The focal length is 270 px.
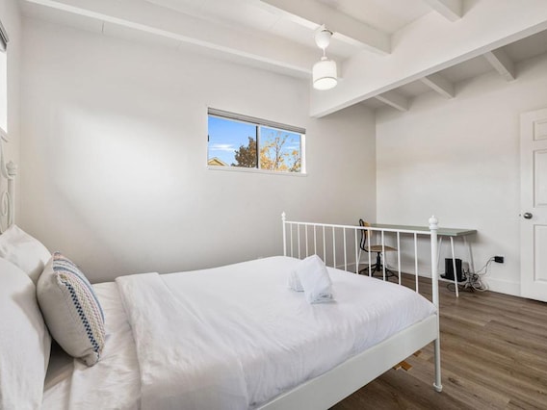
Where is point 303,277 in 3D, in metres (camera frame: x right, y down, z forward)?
(0.16, 0.39, 1.44)

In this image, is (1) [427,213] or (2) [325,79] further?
(1) [427,213]

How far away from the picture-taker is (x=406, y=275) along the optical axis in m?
3.80

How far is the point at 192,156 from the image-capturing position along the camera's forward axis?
271 cm

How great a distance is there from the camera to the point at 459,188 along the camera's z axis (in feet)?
11.3

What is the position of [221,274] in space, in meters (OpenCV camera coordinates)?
(-0.38, 0.50, 1.92)

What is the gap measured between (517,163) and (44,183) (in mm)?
4626

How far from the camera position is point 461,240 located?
3425 mm

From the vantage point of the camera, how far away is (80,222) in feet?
7.29

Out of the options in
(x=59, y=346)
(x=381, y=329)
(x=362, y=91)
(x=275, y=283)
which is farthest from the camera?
(x=362, y=91)

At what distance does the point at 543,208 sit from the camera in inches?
108

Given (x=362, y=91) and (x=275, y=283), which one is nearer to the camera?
(x=275, y=283)

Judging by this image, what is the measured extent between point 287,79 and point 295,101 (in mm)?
277

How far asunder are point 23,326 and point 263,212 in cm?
252

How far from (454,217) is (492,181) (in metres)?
0.60

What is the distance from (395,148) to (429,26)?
2.08 m

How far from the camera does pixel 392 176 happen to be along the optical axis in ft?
13.7

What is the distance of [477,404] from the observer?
1.41m

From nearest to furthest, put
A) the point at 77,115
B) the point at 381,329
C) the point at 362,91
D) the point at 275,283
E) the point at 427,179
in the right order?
the point at 381,329 → the point at 275,283 → the point at 77,115 → the point at 362,91 → the point at 427,179

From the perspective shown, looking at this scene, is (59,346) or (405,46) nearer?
(59,346)

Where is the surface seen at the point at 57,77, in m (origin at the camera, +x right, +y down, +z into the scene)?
(-1.73, -1.02, 2.16)

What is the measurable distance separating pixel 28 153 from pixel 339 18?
2.68 metres

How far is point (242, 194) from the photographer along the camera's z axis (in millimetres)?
3011
